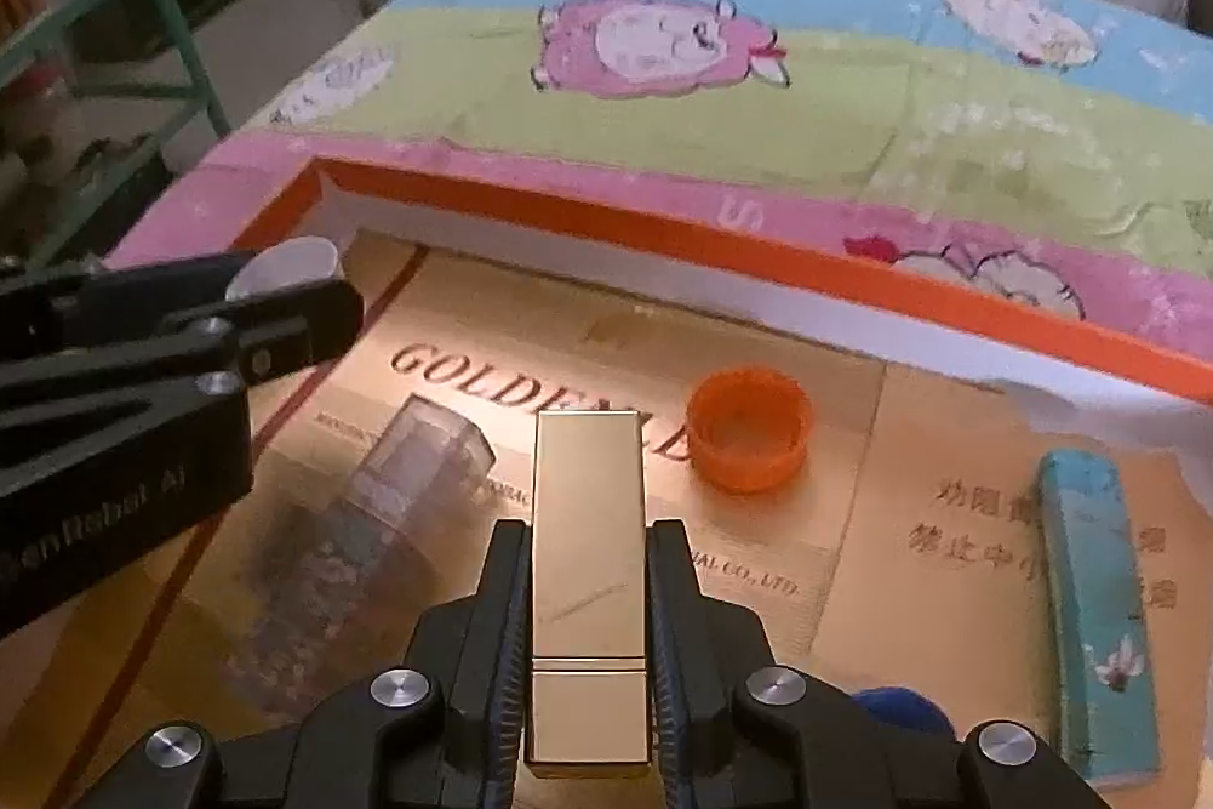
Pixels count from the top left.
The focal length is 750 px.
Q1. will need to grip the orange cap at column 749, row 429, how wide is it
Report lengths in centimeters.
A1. 3.0cm

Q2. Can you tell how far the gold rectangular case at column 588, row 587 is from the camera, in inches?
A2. 4.2in

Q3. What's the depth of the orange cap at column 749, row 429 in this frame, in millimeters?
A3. 178mm

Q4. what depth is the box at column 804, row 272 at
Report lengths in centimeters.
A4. 18.2cm

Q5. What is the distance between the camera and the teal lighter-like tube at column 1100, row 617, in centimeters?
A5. 12.5cm

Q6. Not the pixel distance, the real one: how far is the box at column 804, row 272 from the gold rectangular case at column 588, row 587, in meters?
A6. 0.107m

